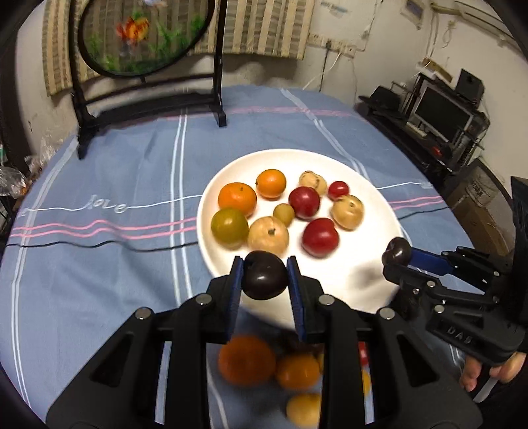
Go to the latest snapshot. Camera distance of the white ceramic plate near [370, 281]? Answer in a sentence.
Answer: The white ceramic plate near [370, 281] lies at roughly 20.3 centimeters from the camera.
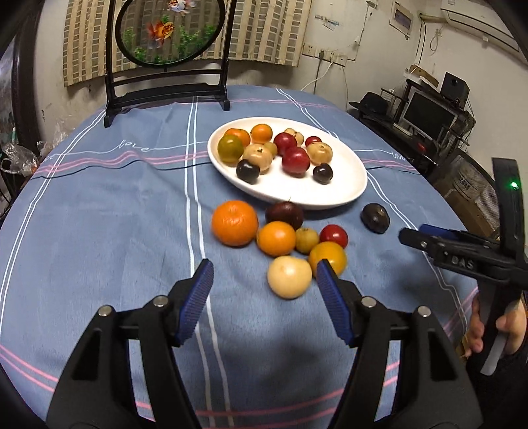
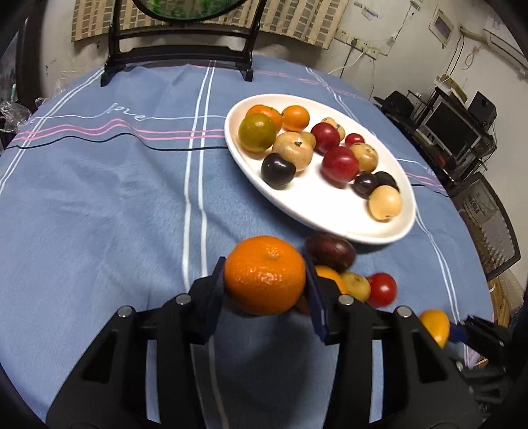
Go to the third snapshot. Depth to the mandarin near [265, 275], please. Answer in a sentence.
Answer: The camera sees the mandarin near [265, 275] at a depth of 9.8 centimeters.
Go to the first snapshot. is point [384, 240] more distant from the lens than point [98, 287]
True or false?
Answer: true
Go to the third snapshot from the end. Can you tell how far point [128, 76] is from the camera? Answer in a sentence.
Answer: The range from the camera to point [128, 76] is 28.9 centimeters.
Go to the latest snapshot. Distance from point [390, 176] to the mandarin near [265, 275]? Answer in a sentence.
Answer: From the mandarin near [265, 275] to point [390, 176] it is 21.7 centimeters.
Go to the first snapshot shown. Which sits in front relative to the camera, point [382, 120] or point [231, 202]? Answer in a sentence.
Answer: Comparing point [382, 120] with point [231, 202], the nearer to the camera is point [231, 202].
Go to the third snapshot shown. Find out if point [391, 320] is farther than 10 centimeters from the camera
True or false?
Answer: false
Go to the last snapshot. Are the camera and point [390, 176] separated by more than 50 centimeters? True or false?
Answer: false
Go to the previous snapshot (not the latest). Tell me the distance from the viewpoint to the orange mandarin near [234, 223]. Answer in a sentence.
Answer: The orange mandarin near [234, 223] sits 18.5 centimeters from the camera.
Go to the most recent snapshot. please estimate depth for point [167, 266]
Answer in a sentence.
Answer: Point [167, 266] appears at a camera distance of 12.4 centimeters.
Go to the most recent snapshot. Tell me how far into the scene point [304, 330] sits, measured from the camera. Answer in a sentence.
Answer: From the lens, point [304, 330] is about 12.3 centimeters away.
